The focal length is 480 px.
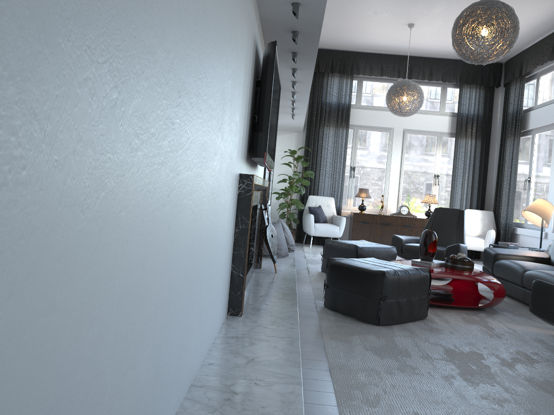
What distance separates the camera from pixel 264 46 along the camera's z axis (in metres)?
3.45

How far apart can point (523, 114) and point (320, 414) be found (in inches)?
271

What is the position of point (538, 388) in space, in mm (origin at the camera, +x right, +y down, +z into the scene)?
(1254, 960, 2299)

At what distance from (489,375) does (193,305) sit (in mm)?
1694

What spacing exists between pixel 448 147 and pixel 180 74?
7.68m

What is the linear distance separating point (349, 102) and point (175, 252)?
7.13 metres

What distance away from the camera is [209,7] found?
140 centimetres

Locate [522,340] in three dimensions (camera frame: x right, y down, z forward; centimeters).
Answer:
(160, 99, 312)

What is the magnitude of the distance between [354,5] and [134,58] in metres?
5.87

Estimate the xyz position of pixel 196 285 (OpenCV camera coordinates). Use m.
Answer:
(-0.27, 0.32, 1.59)

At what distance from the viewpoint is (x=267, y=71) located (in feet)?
9.36

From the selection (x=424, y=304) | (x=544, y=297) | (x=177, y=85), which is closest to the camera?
(x=177, y=85)

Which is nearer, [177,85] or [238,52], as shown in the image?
[177,85]

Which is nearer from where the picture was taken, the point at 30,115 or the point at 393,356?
the point at 30,115

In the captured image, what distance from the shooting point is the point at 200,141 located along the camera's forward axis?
4.73 feet

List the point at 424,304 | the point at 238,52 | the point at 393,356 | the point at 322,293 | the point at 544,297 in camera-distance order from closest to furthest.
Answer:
1. the point at 238,52
2. the point at 393,356
3. the point at 544,297
4. the point at 424,304
5. the point at 322,293

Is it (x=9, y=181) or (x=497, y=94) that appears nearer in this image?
(x=9, y=181)

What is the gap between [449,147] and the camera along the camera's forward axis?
8135mm

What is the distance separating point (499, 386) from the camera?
2275mm

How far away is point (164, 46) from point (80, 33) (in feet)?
1.27

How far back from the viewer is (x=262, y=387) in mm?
1674

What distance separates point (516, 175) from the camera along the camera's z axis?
7.19 metres

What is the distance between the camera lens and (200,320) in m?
1.74
